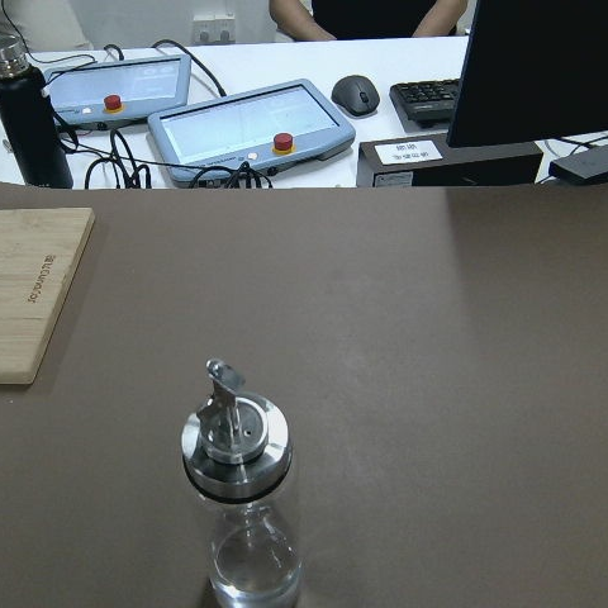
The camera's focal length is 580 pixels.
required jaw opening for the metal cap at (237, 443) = 5.2 cm
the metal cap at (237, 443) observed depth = 27.1 cm
